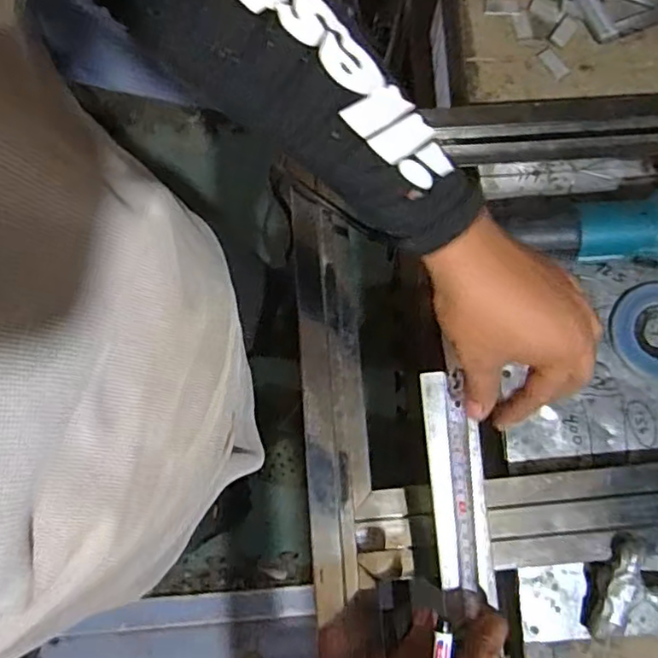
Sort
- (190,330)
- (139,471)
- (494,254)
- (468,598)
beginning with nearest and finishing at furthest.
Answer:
(139,471) → (190,330) → (494,254) → (468,598)

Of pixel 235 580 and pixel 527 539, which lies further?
pixel 235 580

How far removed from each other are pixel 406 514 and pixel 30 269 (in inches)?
17.03

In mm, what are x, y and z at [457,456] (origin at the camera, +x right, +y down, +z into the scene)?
(96, 94, 453)

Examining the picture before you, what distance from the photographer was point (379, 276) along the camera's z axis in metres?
1.422

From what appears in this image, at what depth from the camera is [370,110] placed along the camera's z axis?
0.325 m

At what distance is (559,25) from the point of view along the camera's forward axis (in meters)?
0.679

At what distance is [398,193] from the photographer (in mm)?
336

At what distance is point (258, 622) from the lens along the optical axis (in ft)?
4.210

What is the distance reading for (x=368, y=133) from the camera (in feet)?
1.072

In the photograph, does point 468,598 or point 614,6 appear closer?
point 468,598

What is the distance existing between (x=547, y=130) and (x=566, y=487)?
0.357 m

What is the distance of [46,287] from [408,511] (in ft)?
1.390

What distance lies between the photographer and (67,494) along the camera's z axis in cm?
24.8

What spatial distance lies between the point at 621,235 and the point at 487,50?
0.268 meters

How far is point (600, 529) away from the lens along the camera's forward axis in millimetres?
541

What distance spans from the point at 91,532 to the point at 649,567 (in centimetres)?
51.4

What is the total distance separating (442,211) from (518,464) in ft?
1.086

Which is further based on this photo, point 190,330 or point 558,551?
point 558,551

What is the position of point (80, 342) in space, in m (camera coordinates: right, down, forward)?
(-0.086, 0.005, 0.217)

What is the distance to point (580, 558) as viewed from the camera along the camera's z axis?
540 mm

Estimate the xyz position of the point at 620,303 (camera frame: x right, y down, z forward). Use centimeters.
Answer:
(29.9, -2.6, 61.3)

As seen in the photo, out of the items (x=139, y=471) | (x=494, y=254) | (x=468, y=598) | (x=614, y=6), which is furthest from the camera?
(x=614, y=6)
